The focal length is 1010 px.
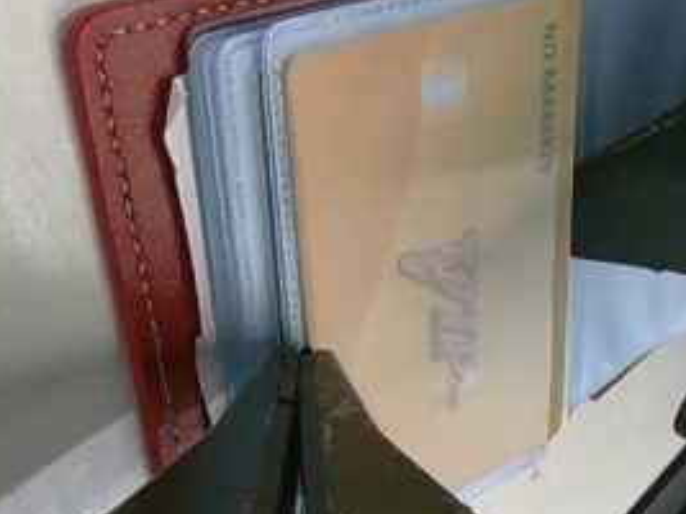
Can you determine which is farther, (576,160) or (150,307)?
(576,160)

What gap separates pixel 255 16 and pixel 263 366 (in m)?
0.047

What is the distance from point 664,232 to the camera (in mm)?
183

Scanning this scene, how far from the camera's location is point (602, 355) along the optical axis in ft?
0.678

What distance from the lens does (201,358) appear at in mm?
144

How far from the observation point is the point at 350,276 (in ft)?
0.483

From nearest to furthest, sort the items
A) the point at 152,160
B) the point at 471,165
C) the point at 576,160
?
1. the point at 152,160
2. the point at 471,165
3. the point at 576,160

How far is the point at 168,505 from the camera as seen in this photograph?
0.087m

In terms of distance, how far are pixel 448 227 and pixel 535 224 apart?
2.1 centimetres

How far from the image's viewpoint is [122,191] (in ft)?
0.422

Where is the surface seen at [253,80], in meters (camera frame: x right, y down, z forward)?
(-0.012, -0.023, 0.131)

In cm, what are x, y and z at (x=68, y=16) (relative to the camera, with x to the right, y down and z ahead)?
(-3.3, -2.9, 12.0)

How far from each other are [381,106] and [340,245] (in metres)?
0.020

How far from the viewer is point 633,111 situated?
188mm

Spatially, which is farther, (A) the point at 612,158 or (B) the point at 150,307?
(A) the point at 612,158

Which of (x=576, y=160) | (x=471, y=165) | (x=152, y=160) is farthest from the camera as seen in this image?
(x=576, y=160)

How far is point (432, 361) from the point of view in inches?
6.45

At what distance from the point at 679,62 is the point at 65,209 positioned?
12.4 cm

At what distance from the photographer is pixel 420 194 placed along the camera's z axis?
15.1 cm

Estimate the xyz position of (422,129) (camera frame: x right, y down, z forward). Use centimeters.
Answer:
(1.2, -1.9, 14.8)

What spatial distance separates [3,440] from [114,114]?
0.143 ft

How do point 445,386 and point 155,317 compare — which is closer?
point 155,317

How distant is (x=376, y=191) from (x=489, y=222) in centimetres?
2.5
